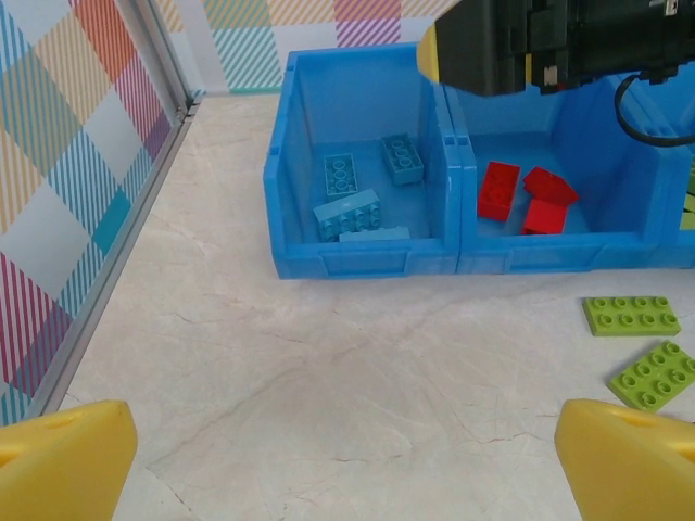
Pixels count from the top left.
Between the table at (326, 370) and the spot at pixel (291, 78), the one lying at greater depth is the spot at pixel (291, 78).
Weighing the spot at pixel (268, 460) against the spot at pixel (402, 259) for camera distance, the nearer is the spot at pixel (268, 460).
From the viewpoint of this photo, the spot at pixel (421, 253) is 13.6 in away.
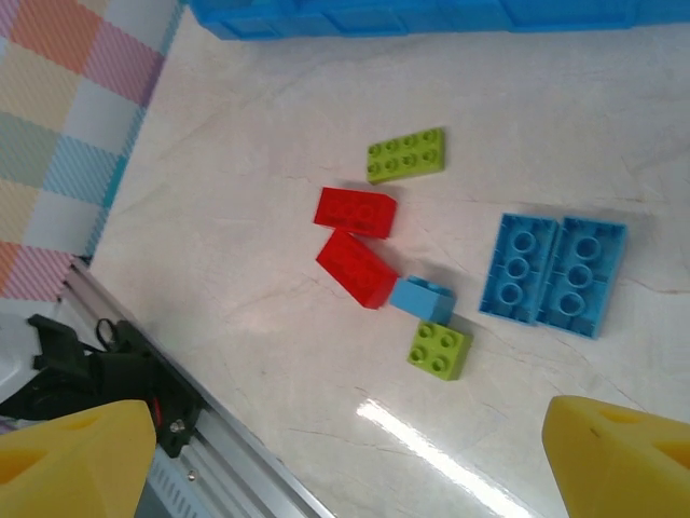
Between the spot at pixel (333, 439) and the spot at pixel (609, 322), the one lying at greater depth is the spot at pixel (333, 439).
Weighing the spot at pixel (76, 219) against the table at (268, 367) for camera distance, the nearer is the table at (268, 367).
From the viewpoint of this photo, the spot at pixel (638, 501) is 2.6 in away.
